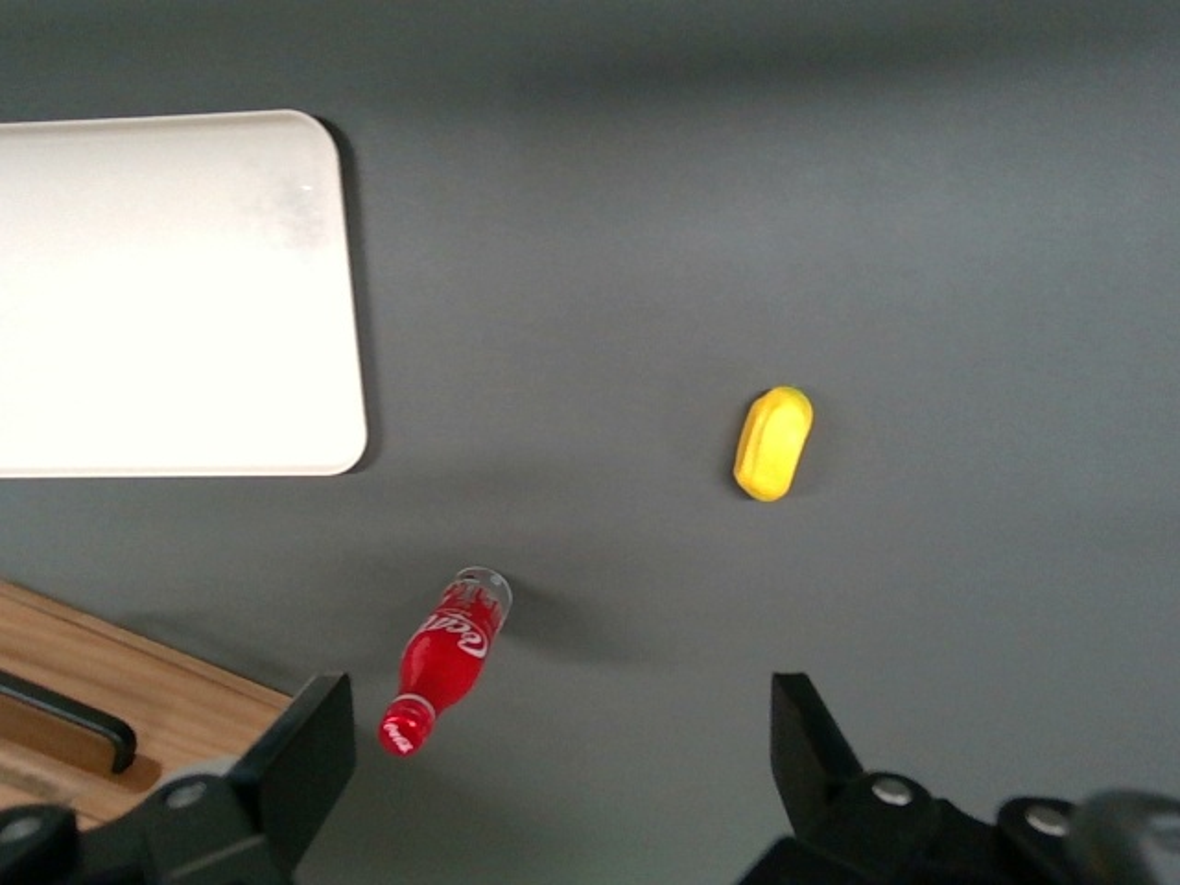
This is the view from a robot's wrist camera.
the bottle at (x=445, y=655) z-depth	46.1 centimeters
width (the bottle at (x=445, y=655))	5.0 centimeters
